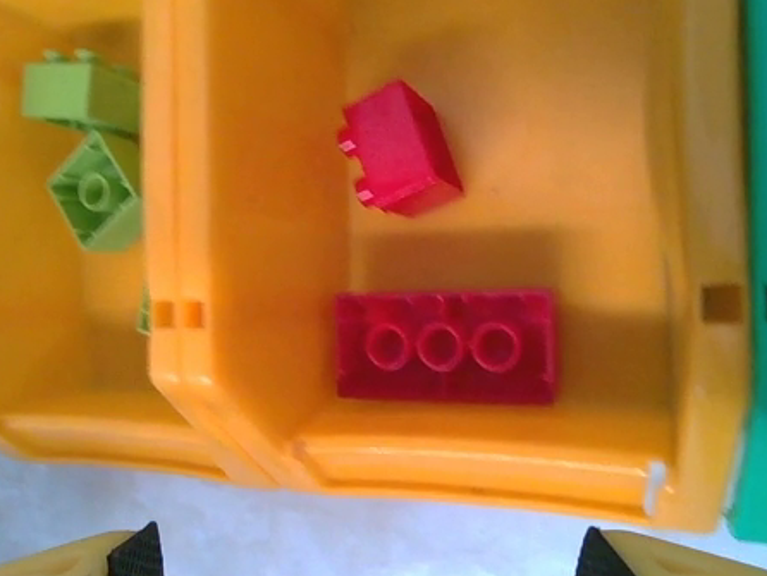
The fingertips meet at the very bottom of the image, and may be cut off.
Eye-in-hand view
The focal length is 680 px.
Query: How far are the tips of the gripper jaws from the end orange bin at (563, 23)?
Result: 17.2 cm
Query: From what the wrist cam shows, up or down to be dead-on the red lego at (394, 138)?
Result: up
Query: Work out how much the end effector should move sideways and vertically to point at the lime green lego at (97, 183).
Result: left by 9.8 cm; up by 0.6 cm
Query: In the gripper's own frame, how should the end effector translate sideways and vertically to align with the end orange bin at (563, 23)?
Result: right by 6.0 cm; up by 6.2 cm
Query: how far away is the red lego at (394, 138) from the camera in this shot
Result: 18.8 cm
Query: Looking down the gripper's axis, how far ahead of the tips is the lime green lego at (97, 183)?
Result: 17.6 cm
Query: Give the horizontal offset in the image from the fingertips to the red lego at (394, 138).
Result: right by 0.9 cm
